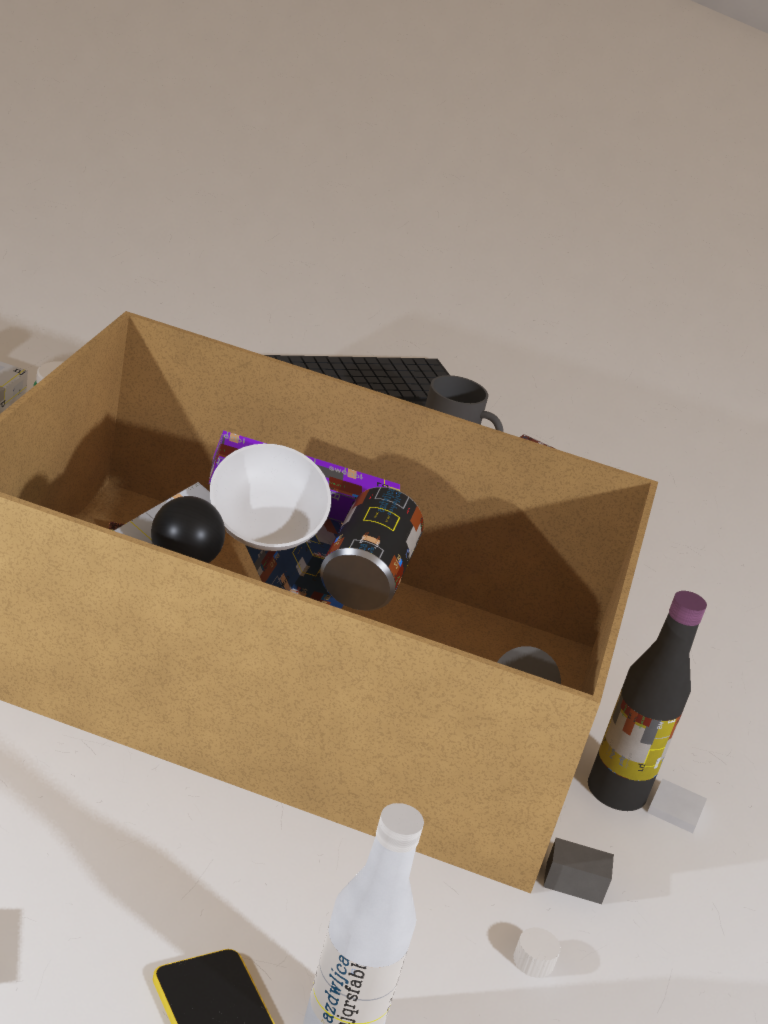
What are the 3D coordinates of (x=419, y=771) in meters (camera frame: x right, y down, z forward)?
(0.031, 0.223, 1.264)

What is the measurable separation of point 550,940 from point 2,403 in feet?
3.17

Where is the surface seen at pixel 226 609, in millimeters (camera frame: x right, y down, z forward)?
(-133, 82, 1239)

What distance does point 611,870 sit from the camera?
1.29 meters

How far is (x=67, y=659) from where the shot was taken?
4.317ft

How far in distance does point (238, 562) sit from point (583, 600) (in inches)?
15.00

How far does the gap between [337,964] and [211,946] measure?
6.38 inches

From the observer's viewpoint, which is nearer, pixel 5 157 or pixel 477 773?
pixel 477 773

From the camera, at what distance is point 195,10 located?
3.52m

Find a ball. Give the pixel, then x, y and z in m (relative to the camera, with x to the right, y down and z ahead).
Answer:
[189, 528], at (-0.172, 0.015, 1.295)

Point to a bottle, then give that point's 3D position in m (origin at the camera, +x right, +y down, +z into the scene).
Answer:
(647, 711), at (0.242, 0.183, 1.348)

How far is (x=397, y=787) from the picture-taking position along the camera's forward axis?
1.28 m

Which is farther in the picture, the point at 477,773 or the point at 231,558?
the point at 231,558

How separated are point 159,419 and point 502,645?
1.497 ft

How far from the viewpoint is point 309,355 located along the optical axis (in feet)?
6.87

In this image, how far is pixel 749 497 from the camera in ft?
6.58

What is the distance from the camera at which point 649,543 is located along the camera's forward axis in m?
1.85

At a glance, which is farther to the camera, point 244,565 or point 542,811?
point 244,565

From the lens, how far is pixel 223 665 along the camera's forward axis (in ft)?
4.16
